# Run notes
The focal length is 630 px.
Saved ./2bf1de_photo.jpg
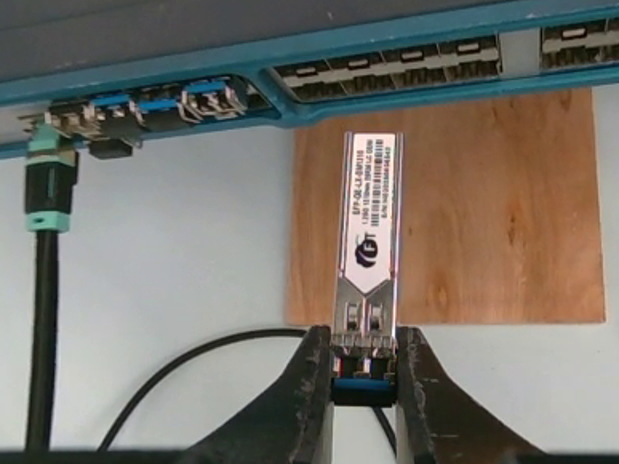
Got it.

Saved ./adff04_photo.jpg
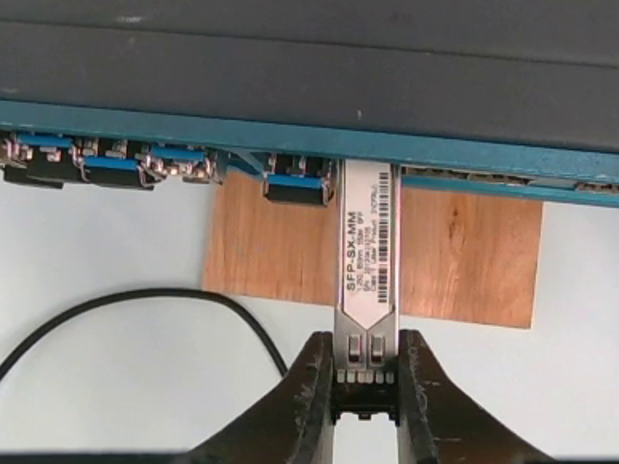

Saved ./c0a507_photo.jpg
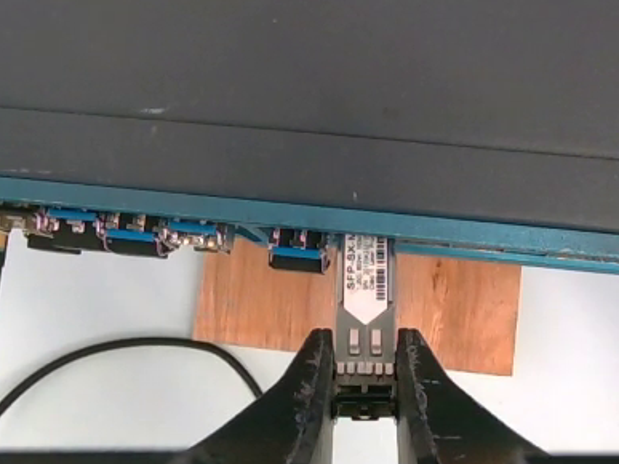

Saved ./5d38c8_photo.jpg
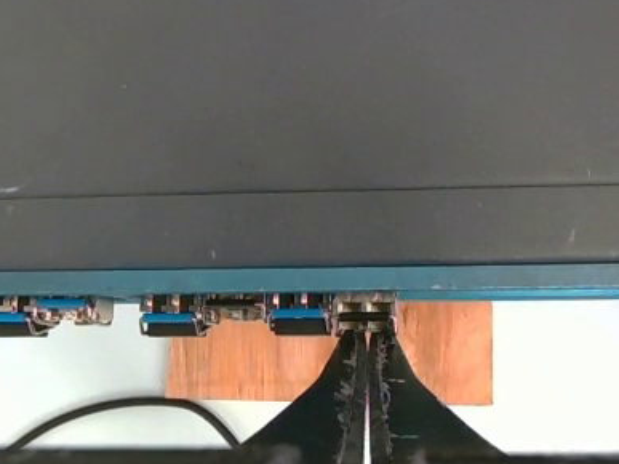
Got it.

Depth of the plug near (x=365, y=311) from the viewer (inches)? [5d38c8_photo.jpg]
5.4
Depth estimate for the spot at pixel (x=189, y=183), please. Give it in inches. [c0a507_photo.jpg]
5.6
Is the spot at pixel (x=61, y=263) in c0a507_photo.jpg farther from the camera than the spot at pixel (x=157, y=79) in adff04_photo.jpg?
Yes.
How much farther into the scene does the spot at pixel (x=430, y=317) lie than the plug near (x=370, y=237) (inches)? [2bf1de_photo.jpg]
11.0
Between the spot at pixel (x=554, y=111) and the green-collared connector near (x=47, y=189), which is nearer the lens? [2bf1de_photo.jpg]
green-collared connector near (x=47, y=189)
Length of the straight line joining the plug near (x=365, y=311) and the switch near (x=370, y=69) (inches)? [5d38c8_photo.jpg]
2.1
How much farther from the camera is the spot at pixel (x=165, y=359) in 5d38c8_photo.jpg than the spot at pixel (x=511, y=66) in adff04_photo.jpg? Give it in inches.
12.9
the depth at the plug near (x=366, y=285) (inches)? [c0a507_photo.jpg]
5.4
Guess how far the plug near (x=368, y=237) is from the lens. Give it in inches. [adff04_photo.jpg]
5.1
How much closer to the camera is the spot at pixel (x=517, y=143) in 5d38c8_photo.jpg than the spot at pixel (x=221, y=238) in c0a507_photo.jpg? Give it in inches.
0.9
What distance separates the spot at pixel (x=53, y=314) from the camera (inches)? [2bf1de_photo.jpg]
7.8
